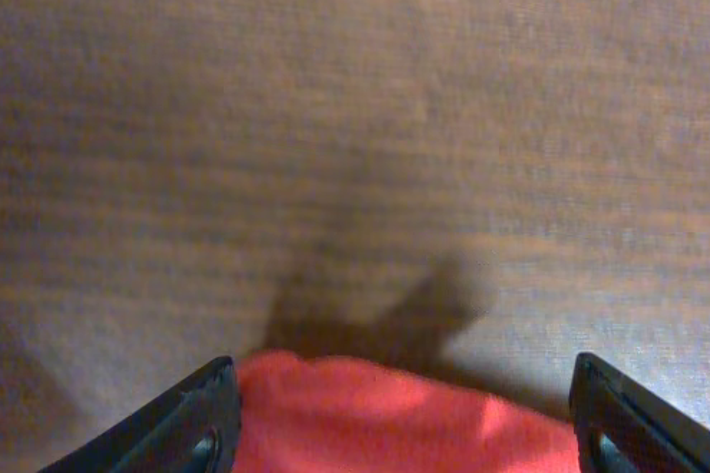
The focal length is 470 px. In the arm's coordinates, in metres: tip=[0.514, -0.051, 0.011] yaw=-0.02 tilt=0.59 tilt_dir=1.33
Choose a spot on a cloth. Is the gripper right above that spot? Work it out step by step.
Cloth: at (342, 414)
Going straight down, the gripper lands at: (395, 364)
Gap right in the image ≈ -0.013 m
Gap up in the image ≈ -0.011 m
Image right, in the arm's axes = (cos(yaw), sin(yaw)) = (cos(-0.02), sin(-0.02)) = (1.000, -0.020)
Image up, in the arm's axes = (-sin(yaw), cos(yaw)) = (0.020, 1.000)
Move = gap right * image right + gap up * image up = -0.013 * (1.000, -0.020) + (-0.011) * (0.020, 1.000) = (-0.013, -0.011) m
Target = tip + move = (0.514, -0.051) + (-0.013, -0.011) = (0.501, -0.062) m
Length of the move = sqrt((-0.013)^2 + (-0.011)^2) = 0.017 m
Lined up (within 0.02 m)? 0.017 < 0.02, so yes
